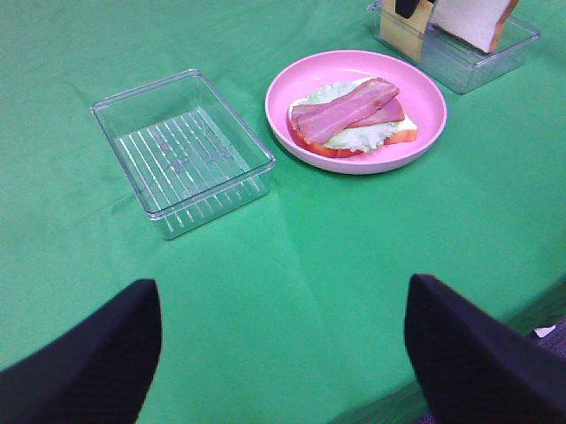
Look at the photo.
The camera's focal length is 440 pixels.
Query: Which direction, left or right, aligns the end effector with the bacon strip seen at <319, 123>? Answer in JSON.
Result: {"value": "right"}
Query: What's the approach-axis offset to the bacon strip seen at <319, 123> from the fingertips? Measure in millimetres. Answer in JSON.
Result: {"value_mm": 389}
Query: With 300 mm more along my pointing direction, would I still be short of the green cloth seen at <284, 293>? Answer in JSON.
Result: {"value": false}
